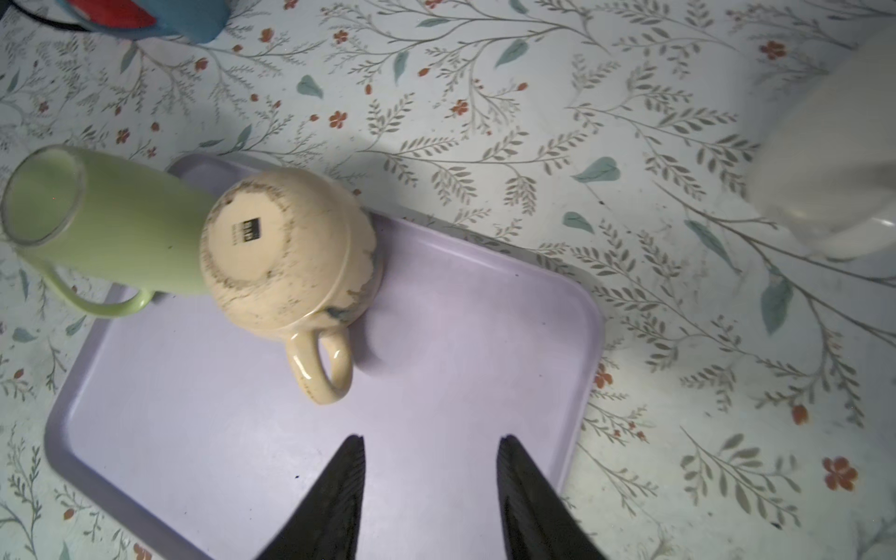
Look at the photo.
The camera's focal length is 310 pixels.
how to center the jaws on the pale green mug? left or right, up or down, how much
In millimetres, please.

left 181 / up 29

How far must the end effector move forward until its tips are level with the pale green mug in millimetres? Number only.

119

